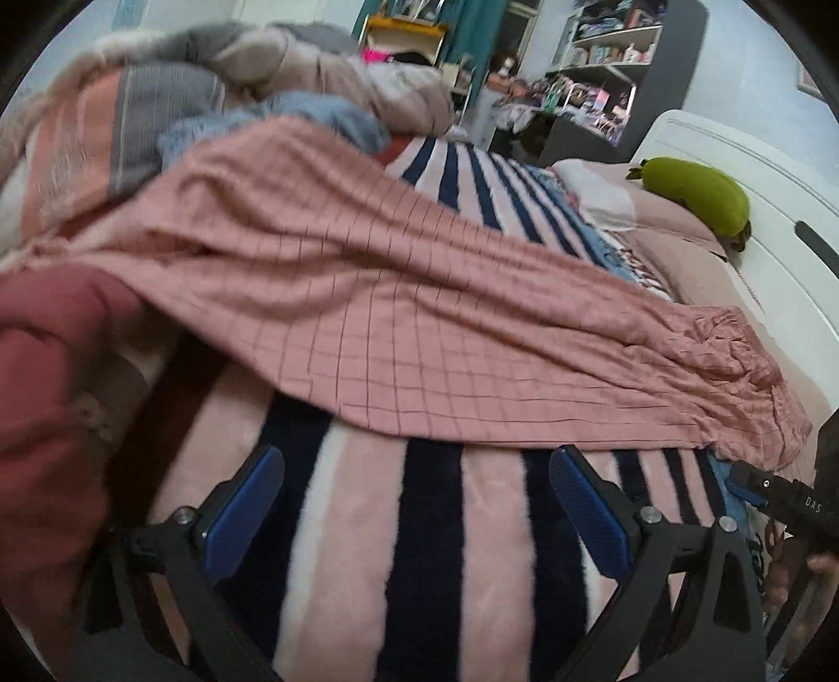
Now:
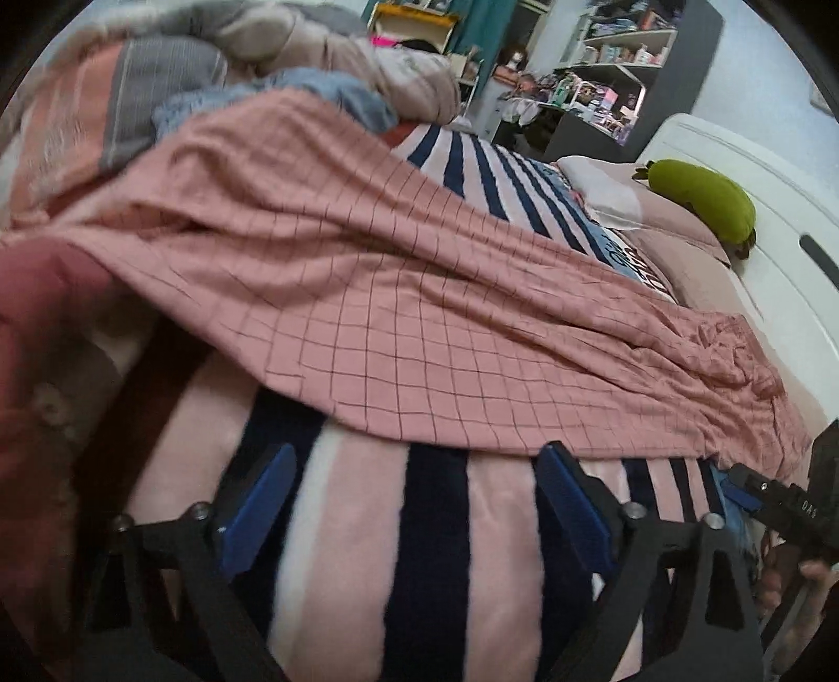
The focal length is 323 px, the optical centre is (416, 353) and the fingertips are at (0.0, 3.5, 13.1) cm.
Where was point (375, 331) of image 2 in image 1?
[375, 340]
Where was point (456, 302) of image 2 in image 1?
[449, 311]
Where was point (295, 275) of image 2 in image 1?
[301, 292]
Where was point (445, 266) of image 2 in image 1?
[438, 278]
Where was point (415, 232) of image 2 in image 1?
[409, 248]
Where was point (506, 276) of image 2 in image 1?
[496, 285]
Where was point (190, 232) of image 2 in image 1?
[202, 256]
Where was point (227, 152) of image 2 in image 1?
[232, 180]
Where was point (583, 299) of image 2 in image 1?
[572, 301]
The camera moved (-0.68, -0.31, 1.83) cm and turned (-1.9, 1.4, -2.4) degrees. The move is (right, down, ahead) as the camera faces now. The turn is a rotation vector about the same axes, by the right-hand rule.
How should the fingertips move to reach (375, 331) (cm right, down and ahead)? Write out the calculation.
Match in image 1: (375, 340)
Lens distortion: small
Corrected for the turn = (375, 340) rotated by (1.9, -1.4, 2.4) degrees = (368, 327)
Parallax in x = 368 − 375 = -7 px, too small to triangulate
Depth by eye ≈ 17.4 cm
Right of the camera = (x − centre x) × depth ÷ focal length = (375 − 416) × 17.4 ÷ 323 = -2.2 cm
Down from the camera = (y − centre y) × depth ÷ focal length = (331 − 353) × 17.4 ÷ 323 = -1.2 cm
Offset = (right, down, depth) − fingertips = (-2.2, -1.2, 17.4) − (0.0, 3.5, 13.1) = (-2.2, -4.7, 4.3) cm
If I closed now, would that point be between the fingertips? no
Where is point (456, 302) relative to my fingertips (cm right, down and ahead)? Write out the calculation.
Match in image 1: (449, 311)
Lens distortion: too large to triangulate
Depth by eye ≈ 20.5 cm
Right of the camera = (x − centre x) × depth ÷ focal length = (456 − 416) × 20.5 ÷ 323 = 2.5 cm
Down from the camera = (y − centre y) × depth ÷ focal length = (302 − 353) × 20.5 ÷ 323 = -3.2 cm
Offset = (right, down, depth) − fingertips = (2.5, -3.2, 20.5) − (0.0, 3.5, 13.1) = (2.5, -6.7, 7.4) cm
If I closed now, would that point be between the fingertips? no
